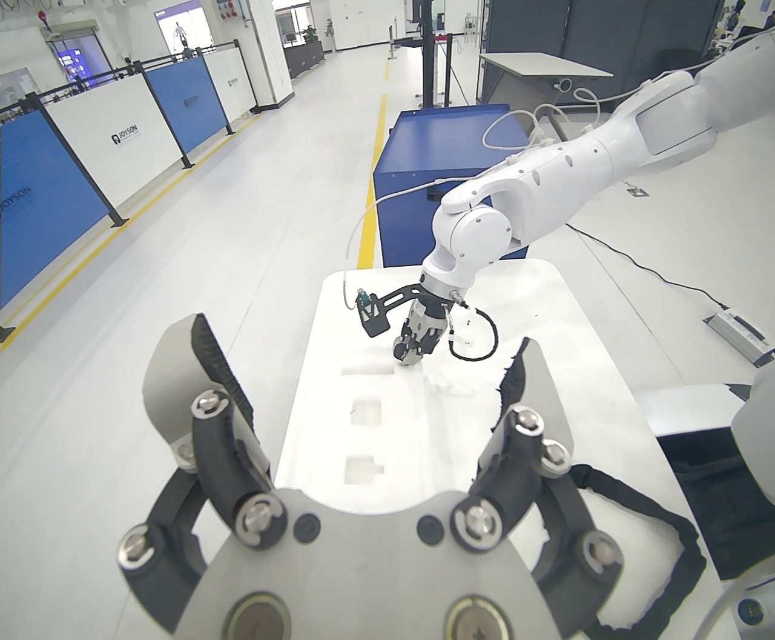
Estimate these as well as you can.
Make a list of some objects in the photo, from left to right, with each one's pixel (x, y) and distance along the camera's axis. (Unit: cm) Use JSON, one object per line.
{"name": "white partition panel", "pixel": [117, 130], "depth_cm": 267.3}
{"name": "blue partition panel", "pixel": [184, 91], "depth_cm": 355.7}
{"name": "white partition panel", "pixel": [226, 68], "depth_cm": 440.0}
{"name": "dark grey partition", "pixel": [301, 58], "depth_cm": 581.1}
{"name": "green potted plant", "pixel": [310, 36], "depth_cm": 566.2}
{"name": "blue metal cabinet", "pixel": [425, 146], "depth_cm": 80.5}
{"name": "dark grey partition", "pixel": [512, 25], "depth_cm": 285.6}
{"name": "grey-topped desk", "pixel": [525, 80], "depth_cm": 206.0}

